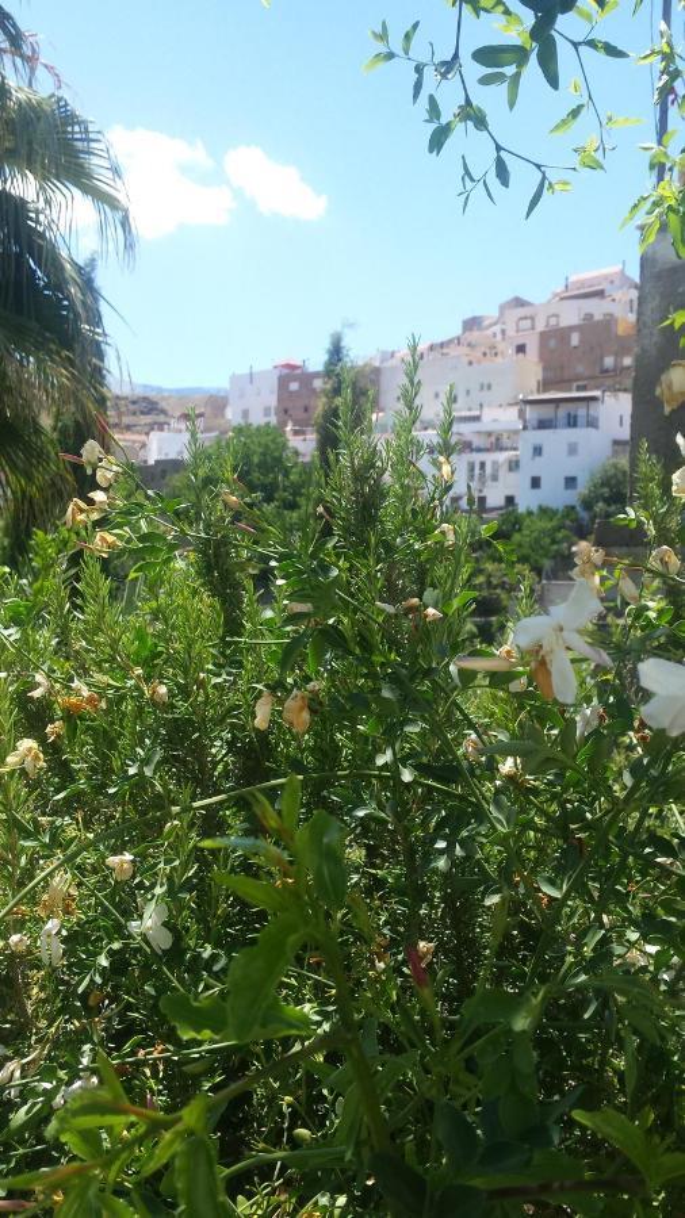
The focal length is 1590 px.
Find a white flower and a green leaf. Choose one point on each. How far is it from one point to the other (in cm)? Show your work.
White flower: pixel (559, 640), depth ≈ 47.8 cm
Green leaf: pixel (260, 975), depth ≈ 47.3 cm
Difference in the image plane ≈ 13.3 cm
Depth difference = 47.8 − 47.3 = 0.5 cm
Straight-line distance = √(difference in the image plane² + depth difference²) = √(13.3² + 0.5²) = 13.3 cm
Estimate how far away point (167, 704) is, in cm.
48.6
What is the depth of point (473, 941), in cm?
48.4
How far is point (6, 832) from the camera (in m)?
0.484
